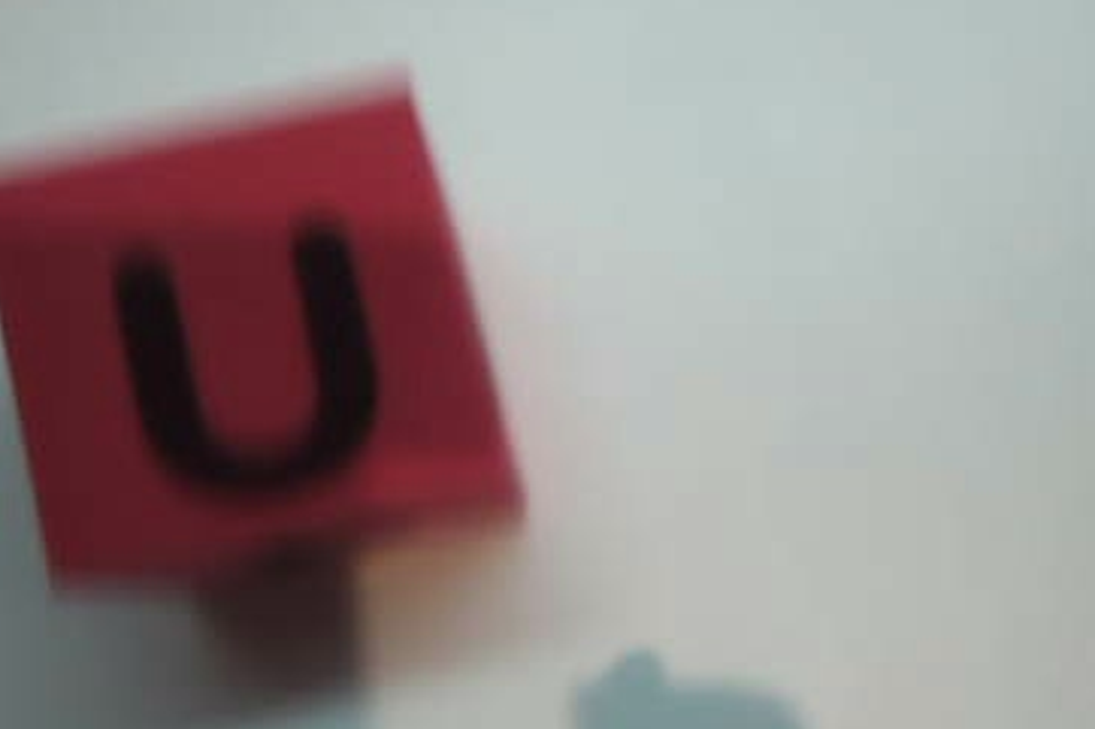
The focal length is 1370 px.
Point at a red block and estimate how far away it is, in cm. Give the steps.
Position in the image: (237, 313)
Opposite edges: (17, 391), (466, 291)
Span in the image = √((466 - 17)² + (391 - 291)²) = 460 px
Real span ≈ 5.0 cm
Distance = focal length · real span / span in the image = 1370 · 5.0 / 460 = 14.9 cm
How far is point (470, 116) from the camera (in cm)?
20.6
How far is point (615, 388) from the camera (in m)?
0.198
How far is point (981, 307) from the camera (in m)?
0.198
